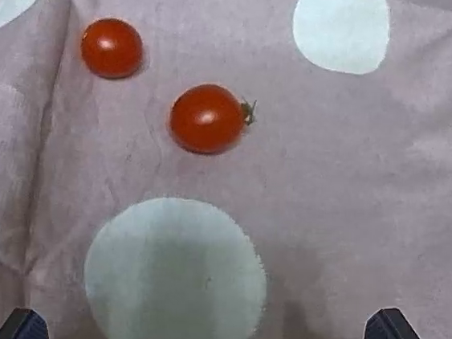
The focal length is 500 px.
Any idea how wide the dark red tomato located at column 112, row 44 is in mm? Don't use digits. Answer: twenty-nine millimetres
